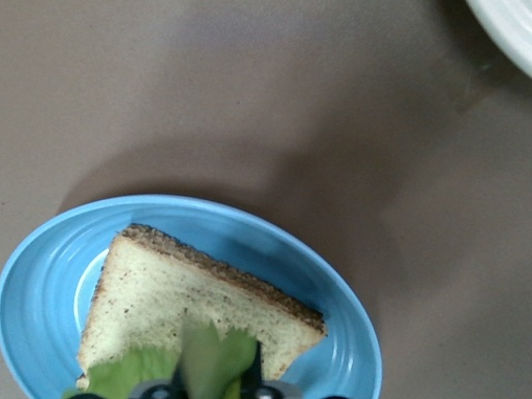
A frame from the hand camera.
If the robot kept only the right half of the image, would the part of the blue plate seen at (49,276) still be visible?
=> no
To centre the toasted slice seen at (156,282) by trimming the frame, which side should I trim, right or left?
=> right
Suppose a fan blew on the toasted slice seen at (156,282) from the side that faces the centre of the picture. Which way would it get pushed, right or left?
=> left
